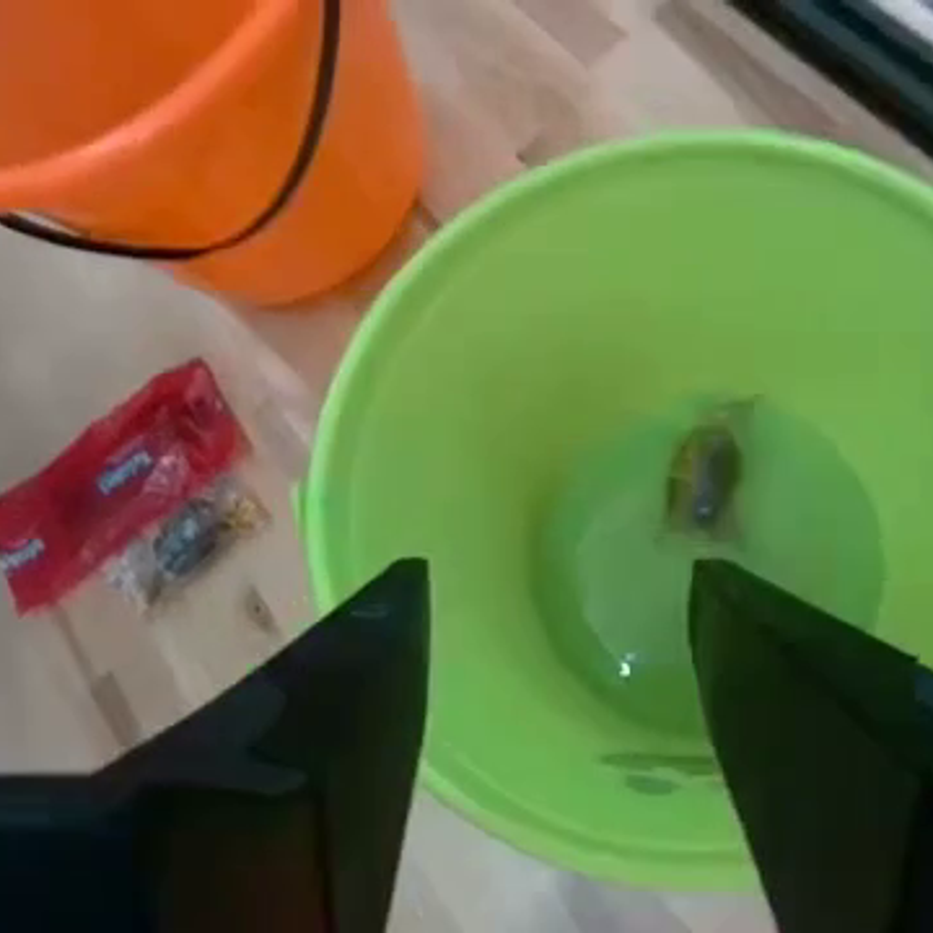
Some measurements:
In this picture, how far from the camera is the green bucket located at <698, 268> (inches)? 8.1 in
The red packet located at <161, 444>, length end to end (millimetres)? 114 mm
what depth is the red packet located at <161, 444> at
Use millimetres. 331 mm
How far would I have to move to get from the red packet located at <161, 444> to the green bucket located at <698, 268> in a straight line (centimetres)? 22.4 cm
